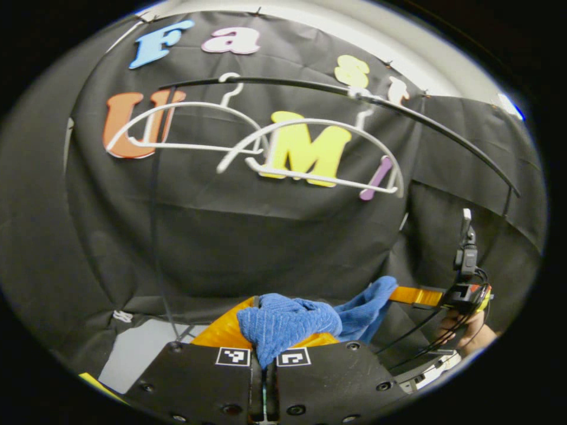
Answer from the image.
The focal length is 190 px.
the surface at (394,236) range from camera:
0.890 meters
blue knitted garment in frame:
Yes
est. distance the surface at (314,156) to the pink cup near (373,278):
No pink cup visible
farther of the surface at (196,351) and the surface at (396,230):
The surface at (396,230)
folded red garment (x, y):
Folded red garment not found
